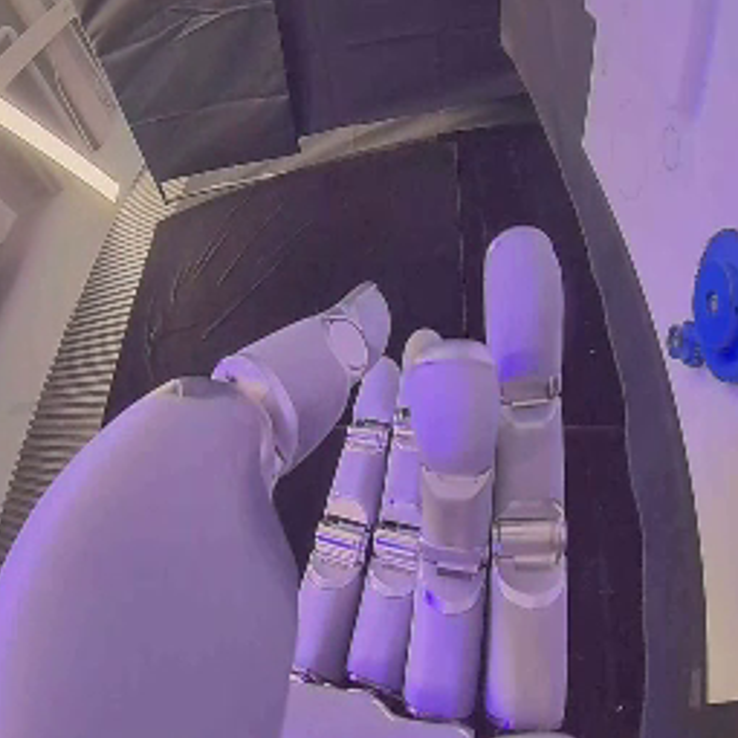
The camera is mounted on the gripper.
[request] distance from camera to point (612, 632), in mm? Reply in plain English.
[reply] 607 mm, roughly.
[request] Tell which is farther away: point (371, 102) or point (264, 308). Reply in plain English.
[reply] Point (371, 102) is deeper.
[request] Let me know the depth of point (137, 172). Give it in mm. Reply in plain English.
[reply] Depth: 1714 mm.
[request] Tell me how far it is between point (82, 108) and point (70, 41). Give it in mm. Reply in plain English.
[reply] About 446 mm, straight-line.
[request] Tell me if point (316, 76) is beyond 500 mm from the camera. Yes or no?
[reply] yes
